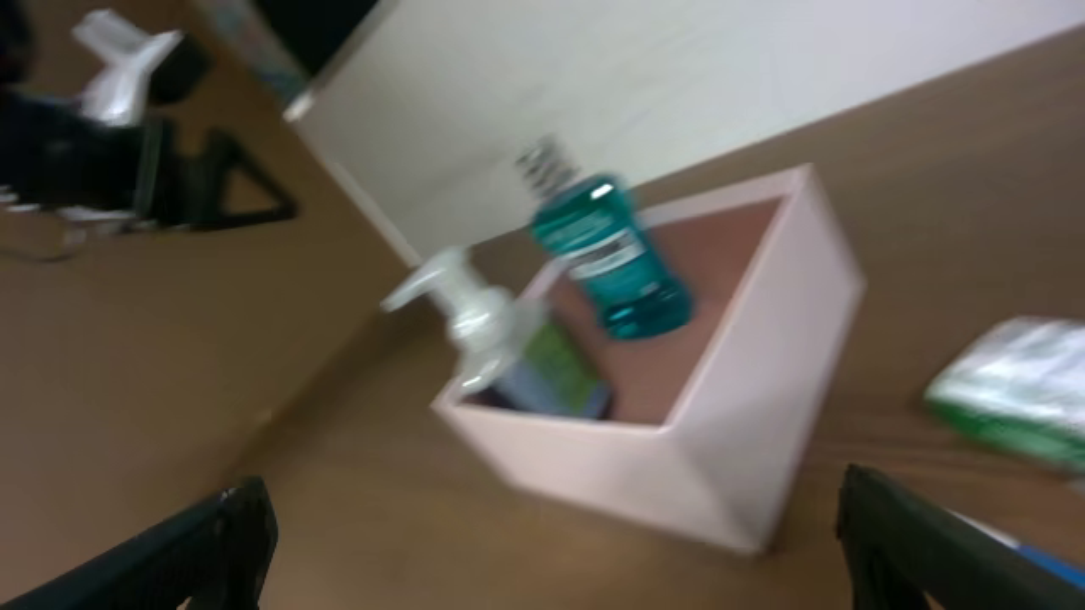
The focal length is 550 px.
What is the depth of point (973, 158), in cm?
37.3
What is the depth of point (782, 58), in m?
0.543
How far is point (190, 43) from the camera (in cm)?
35.8
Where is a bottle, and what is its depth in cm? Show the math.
Position in the image: (585, 227)
Endpoints: (535, 146), (659, 333)
Apparent size = sqrt((659 - 535)^2 + (333 - 146)^2) = 224 px
Real size: about 17.1 cm
Distance from the camera = focal length * real size / apparent size = 550 * 17.1 / 224 = 42.0 cm
